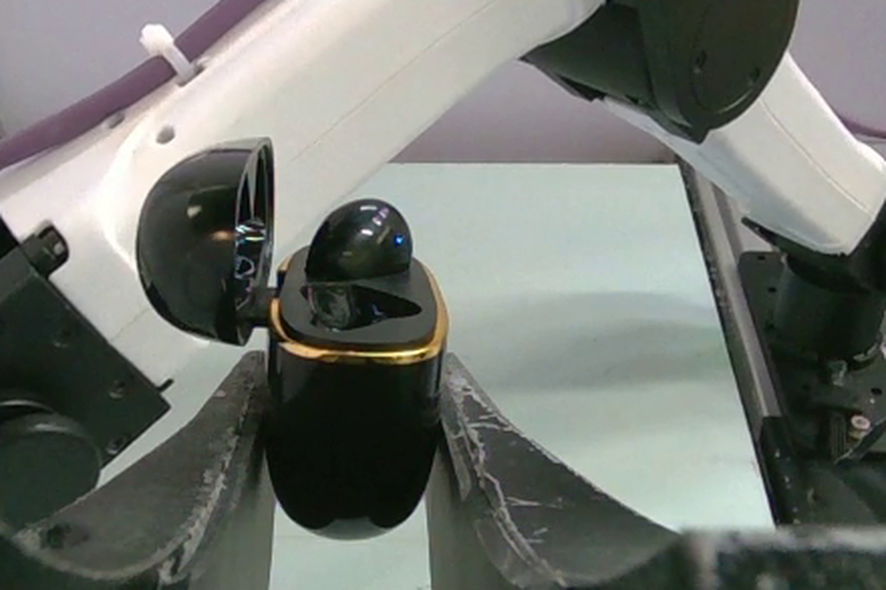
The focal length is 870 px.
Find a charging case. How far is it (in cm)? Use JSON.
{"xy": [355, 429], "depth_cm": 10.5}
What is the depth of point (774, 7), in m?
0.284
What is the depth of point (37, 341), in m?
0.198
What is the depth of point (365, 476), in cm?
10.8
